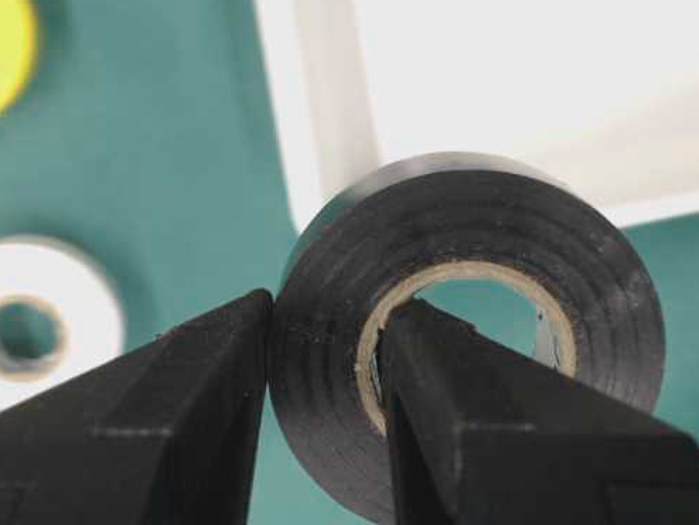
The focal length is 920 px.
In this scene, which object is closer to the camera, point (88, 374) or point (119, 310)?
point (88, 374)

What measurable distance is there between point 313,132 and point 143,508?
275mm

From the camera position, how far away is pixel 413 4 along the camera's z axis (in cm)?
36.4

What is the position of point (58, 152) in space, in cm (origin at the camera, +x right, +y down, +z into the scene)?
(-11.3, -4.3, 35.5)

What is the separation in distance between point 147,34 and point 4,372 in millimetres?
145

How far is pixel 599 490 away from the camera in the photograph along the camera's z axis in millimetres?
79

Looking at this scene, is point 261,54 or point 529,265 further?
point 261,54

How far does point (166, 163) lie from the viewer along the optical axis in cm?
36.3

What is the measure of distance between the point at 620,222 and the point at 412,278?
23.5 centimetres

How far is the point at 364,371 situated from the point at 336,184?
0.23 m

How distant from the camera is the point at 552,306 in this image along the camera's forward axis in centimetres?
14.7

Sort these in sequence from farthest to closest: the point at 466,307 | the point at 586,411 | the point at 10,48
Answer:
1. the point at 466,307
2. the point at 10,48
3. the point at 586,411

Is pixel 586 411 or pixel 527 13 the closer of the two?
pixel 586 411

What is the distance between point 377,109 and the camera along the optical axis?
0.37 m

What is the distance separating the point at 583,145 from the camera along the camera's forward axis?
388mm

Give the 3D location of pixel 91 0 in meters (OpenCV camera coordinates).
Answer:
(-0.097, -0.098, 0.344)

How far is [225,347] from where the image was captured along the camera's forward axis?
0.12 m

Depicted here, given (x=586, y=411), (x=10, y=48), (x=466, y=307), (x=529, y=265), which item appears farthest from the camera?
(x=466, y=307)

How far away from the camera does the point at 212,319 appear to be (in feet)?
0.44

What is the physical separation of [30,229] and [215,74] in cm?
9.6

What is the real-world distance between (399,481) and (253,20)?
0.26 metres

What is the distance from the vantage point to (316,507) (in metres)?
0.41

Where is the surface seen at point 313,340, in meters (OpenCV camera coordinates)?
(-0.006, 0.013, 0.147)
